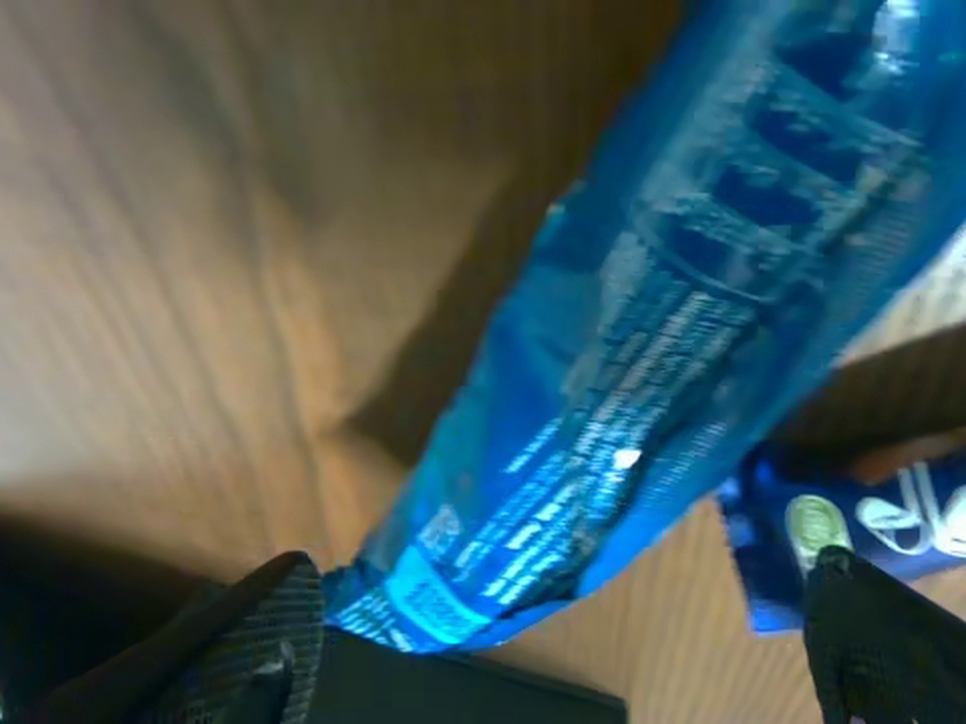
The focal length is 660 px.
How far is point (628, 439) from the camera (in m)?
0.10
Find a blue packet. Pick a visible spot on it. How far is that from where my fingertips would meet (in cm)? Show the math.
Where the fingertips would meet: pixel (558, 599), depth ≈ 9.5 cm
Blue packet: pixel (814, 141), depth ≈ 6.3 cm
Ahead = object depth − fingertip depth = 6.3 − 9.5 = -3.2 cm
Right of the fingertips ≈ 2.5 cm
Down from the fingertips ≈ -5.6 cm
Straight-line distance = √(ahead² + right² + down²) = √((-3.2)² + 2.5² + (-5.6)²) = 6.9 cm
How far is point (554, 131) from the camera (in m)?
0.11
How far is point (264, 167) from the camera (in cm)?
13.2
